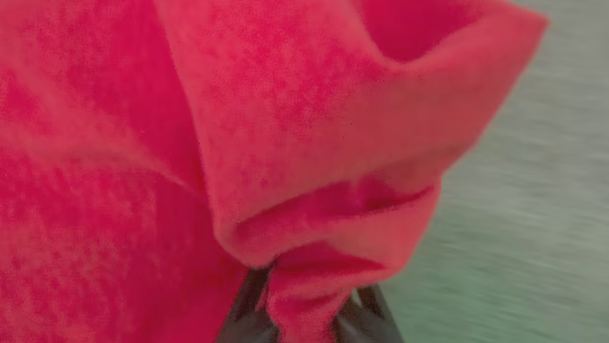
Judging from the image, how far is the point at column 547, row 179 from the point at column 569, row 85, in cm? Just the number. 2.6
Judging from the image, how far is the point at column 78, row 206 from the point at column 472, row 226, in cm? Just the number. 10.2
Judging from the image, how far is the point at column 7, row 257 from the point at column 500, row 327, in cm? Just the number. 12.9
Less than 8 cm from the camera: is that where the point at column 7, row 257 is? No.
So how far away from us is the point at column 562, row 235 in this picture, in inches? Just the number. 4.4
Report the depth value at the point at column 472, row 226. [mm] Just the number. 113
